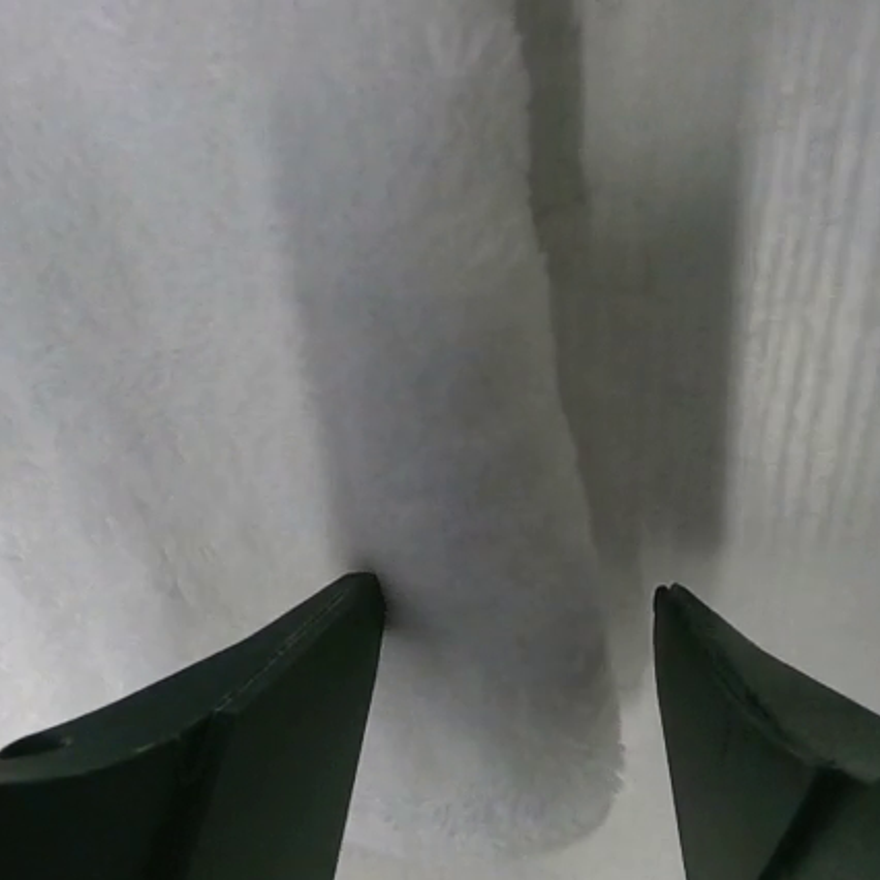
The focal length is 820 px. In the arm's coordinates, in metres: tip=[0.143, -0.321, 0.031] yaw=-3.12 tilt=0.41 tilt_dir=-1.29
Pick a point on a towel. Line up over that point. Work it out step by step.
Towel: pixel (217, 300)
Where the gripper would land: (525, 556)
Error right in the picture ≈ -0.055 m
Error up in the picture ≈ 0.049 m
Picture right, in the arm's axes = (cos(yaw), sin(yaw)) = (cos(-3.12), sin(-3.12)) = (-1.000, -0.022)
Picture up, in the arm's axes = (-sin(yaw), cos(yaw)) = (0.022, -1.000)
Move = error right × picture right + error up × picture up = -0.055 × (-1.000, -0.022) + 0.049 × (0.022, -1.000) = (0.056, -0.048) m
Target = tip + move = (0.143, -0.321) + (0.056, -0.048) = (0.199, -0.369) m
Distance to move = √(0.056² + (-0.048)²) = 0.074 m
Already lined up (within 0.02 m)? 0.074 ≥ 0.02, so no
